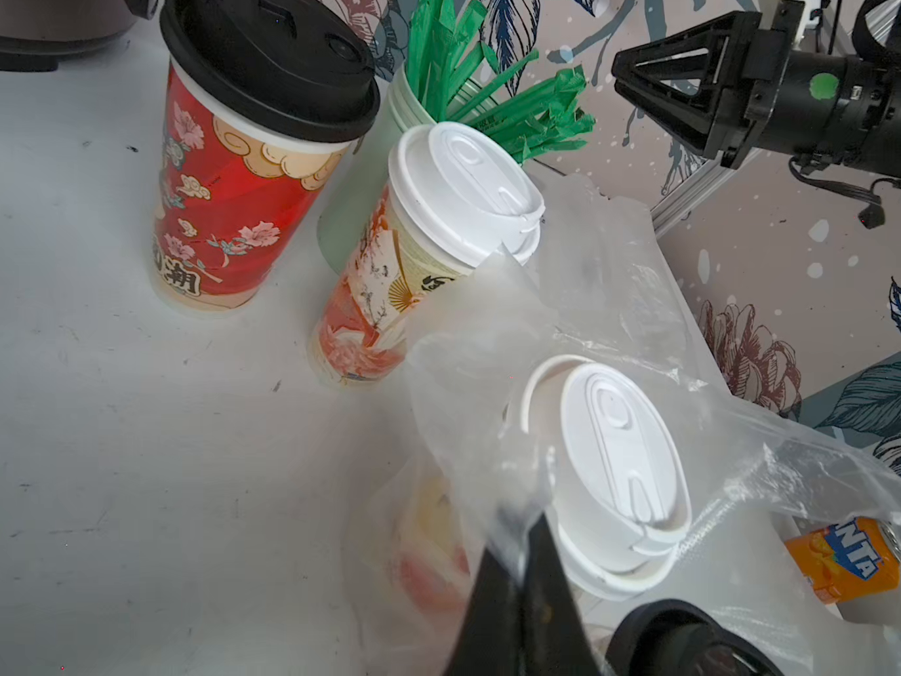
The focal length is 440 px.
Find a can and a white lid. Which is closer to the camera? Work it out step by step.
Can: pixel (848, 554), depth ~ 48.4 cm
White lid: pixel (467, 196), depth ~ 20.7 cm
Comparison: 20.7 < 48.4
Answer: white lid
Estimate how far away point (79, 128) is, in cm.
29.6
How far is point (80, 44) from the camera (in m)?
0.296
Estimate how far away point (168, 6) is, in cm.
17.1
